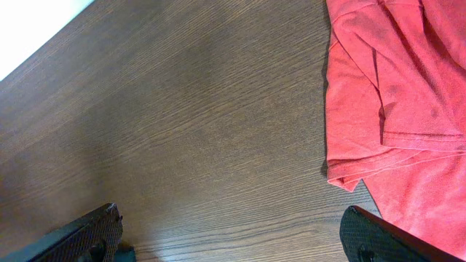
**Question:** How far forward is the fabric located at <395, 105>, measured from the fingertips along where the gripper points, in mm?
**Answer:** 148 mm

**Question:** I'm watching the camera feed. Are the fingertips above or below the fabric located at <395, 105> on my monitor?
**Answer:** below

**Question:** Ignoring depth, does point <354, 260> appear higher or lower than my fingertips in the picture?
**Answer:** lower

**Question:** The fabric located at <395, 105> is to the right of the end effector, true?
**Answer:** yes

